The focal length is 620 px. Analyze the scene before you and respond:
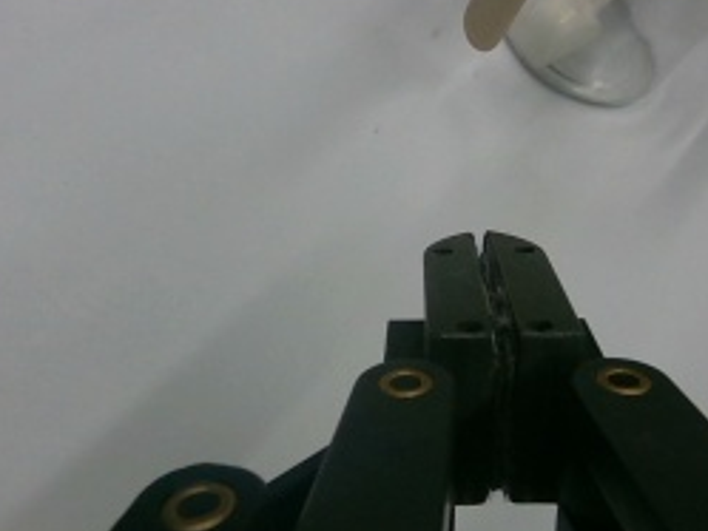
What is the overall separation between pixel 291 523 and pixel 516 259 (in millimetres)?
61

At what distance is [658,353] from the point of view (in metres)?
0.206

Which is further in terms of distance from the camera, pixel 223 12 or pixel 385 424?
pixel 223 12

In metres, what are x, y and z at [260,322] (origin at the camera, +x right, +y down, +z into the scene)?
(-0.027, 0.017, 0.184)

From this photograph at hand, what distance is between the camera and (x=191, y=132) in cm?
20.5

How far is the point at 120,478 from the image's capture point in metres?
0.160

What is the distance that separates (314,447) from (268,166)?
90 mm

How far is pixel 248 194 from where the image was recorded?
0.656 ft

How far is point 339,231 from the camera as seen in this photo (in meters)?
0.201

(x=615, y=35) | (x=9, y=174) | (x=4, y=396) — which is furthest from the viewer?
(x=615, y=35)

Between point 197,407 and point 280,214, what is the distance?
0.211 feet

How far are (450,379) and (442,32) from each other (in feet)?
0.659

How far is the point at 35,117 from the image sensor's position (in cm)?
19.7

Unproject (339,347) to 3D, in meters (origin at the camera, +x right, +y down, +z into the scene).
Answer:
(-0.004, 0.025, 0.186)

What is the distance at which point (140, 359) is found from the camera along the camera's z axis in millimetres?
173

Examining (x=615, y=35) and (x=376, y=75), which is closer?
(x=376, y=75)

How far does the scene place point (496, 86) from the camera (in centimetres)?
24.1

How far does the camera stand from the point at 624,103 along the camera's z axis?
0.823 ft

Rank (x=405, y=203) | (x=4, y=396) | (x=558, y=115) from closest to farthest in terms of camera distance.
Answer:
(x=4, y=396) < (x=405, y=203) < (x=558, y=115)

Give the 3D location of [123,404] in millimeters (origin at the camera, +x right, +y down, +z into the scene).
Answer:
(-59, 37, 168)

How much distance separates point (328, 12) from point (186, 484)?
0.208 m

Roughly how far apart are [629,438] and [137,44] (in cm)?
20.3

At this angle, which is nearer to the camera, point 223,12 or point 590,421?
point 590,421
